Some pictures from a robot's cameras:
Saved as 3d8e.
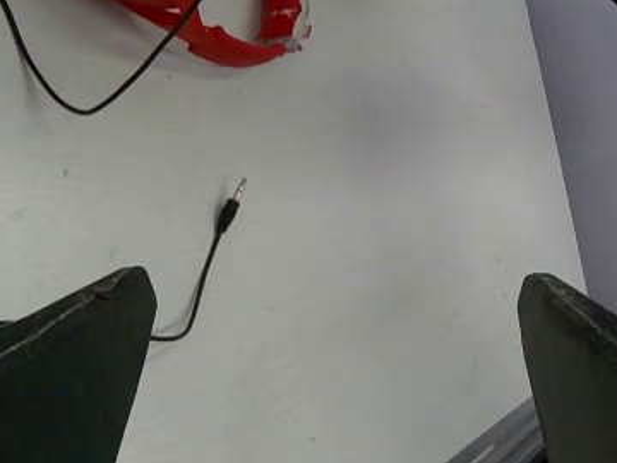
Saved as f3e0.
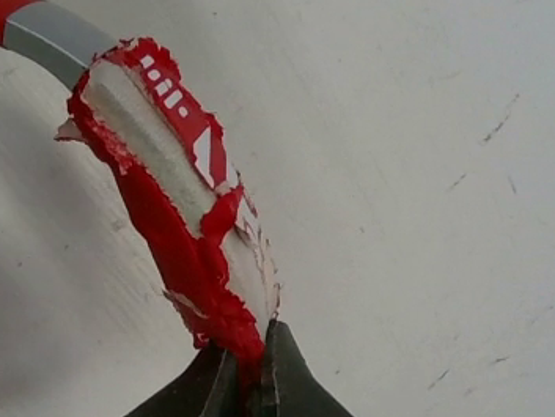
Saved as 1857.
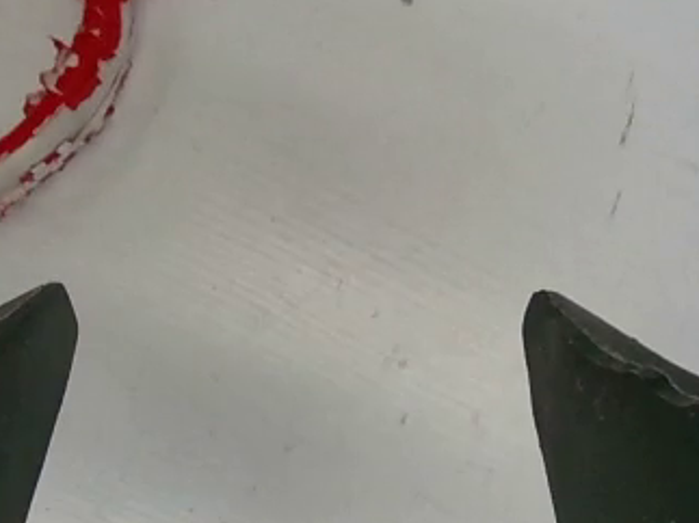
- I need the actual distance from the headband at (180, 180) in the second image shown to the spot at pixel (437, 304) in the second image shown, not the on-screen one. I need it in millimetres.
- 238 millimeters.
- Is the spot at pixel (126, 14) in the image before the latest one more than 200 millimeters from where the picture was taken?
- Yes.
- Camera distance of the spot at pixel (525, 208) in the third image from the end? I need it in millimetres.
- 721 millimeters.
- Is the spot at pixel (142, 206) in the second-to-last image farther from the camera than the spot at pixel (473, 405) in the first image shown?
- No.
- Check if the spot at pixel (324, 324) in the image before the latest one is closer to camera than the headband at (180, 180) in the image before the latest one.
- No.
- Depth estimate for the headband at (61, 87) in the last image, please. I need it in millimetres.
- 323 millimeters.
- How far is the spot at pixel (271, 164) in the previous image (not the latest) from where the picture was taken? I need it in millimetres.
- 267 millimeters.
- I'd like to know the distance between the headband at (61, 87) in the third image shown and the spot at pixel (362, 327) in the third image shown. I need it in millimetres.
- 153 millimeters.
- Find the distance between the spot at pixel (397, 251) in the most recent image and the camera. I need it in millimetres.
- 357 millimeters.
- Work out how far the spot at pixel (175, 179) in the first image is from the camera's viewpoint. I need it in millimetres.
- 378 millimeters.
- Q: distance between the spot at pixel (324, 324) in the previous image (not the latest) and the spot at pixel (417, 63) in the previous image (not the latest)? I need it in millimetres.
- 131 millimeters.
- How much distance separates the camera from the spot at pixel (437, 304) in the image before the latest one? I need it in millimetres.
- 315 millimeters.
